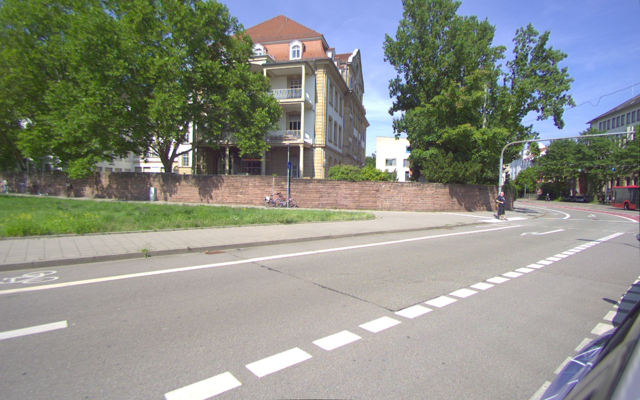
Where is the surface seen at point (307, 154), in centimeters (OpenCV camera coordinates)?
(-96, -454, 3776)

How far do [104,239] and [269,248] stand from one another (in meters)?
4.46

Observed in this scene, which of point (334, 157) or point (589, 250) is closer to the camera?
point (589, 250)

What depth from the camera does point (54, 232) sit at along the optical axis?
9.11m

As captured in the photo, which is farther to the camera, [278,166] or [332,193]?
[278,166]

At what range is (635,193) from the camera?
40.6 metres

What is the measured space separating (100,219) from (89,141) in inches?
855

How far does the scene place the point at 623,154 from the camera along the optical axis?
56200mm

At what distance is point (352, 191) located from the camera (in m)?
25.3

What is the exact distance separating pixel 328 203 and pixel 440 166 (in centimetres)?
964

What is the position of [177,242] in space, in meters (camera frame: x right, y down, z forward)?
(-3.73, 1.20, 8.95)

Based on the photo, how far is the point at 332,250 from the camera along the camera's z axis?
8.93m

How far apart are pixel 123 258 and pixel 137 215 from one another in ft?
28.0

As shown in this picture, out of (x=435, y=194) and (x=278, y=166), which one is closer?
(x=435, y=194)

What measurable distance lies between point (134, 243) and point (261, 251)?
326 centimetres

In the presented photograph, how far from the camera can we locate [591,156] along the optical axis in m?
68.0

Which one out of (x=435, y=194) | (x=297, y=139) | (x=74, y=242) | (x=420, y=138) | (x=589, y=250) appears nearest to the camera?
(x=74, y=242)

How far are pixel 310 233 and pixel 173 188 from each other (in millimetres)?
19862

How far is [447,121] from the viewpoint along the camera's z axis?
97.2ft

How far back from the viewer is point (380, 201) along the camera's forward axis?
25642 millimetres

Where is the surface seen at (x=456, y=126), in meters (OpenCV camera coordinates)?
(12.14, -5.76, 28.53)

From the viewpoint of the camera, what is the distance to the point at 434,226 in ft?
51.9

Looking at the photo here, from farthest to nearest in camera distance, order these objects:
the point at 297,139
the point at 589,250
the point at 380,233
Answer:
1. the point at 297,139
2. the point at 380,233
3. the point at 589,250
